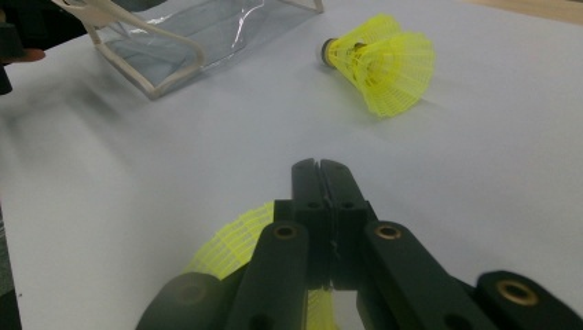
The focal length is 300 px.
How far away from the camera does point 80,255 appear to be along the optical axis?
203mm

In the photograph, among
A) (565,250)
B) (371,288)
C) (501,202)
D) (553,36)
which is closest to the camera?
(371,288)

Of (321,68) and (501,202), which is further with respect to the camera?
(321,68)

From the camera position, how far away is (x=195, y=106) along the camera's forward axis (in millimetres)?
294

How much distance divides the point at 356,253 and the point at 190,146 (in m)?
0.210

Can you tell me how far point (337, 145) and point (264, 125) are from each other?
0.068 metres

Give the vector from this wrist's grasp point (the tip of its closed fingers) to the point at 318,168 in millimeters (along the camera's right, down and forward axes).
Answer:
(2, -7, 5)

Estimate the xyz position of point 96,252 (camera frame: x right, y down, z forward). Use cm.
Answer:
(-13.2, 5.9, 20.3)

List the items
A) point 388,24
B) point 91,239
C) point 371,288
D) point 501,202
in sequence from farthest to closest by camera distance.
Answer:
1. point 388,24
2. point 91,239
3. point 501,202
4. point 371,288

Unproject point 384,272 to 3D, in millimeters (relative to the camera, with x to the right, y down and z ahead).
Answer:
(19, 22, 61)

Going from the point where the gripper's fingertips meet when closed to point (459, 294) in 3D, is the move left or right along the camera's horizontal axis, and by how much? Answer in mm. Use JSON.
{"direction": "right", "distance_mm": 21}

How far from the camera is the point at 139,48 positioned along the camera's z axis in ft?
1.277

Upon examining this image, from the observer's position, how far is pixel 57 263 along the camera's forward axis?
20.1cm

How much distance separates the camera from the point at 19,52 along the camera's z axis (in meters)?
0.281

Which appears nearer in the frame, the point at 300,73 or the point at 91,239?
the point at 91,239

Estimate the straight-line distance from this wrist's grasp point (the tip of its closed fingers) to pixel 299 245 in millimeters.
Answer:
46

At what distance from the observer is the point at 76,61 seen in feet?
1.325

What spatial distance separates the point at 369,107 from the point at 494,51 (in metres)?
0.153

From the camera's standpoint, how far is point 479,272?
0.519 feet

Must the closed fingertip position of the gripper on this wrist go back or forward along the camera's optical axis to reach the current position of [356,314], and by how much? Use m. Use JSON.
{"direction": "forward", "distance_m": 0.040}

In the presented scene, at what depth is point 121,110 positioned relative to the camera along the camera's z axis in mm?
309

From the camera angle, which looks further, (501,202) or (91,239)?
(91,239)

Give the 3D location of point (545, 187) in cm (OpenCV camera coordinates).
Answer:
(15.9, 1.4, 18.4)

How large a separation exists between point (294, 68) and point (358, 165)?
14.8 cm

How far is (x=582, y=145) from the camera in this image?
0.201m

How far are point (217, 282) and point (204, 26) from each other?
425 millimetres
